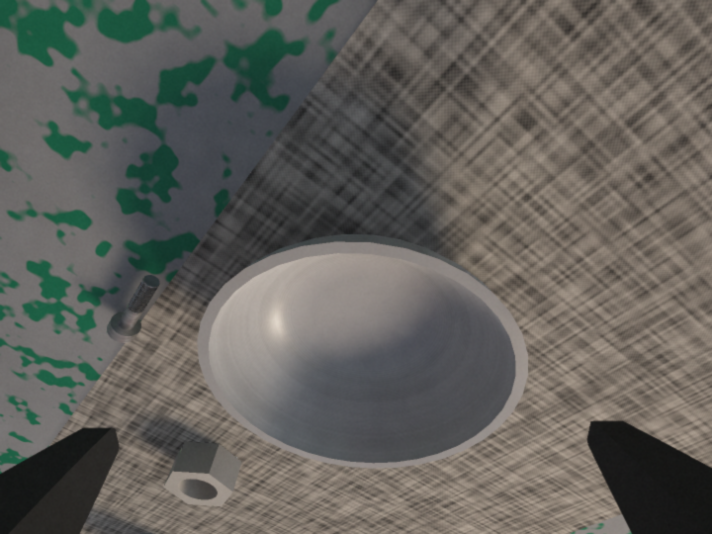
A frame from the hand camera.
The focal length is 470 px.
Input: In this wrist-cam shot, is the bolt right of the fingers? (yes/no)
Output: no
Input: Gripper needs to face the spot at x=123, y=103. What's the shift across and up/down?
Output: left by 55 millimetres, up by 68 millimetres
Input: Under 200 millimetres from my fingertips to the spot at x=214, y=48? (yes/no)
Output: yes
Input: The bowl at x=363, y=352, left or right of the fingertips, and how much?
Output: right by 3 millimetres
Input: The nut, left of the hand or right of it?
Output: left
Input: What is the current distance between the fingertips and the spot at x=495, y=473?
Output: 116 millimetres
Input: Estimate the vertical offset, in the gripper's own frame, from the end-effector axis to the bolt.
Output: up by 4 millimetres
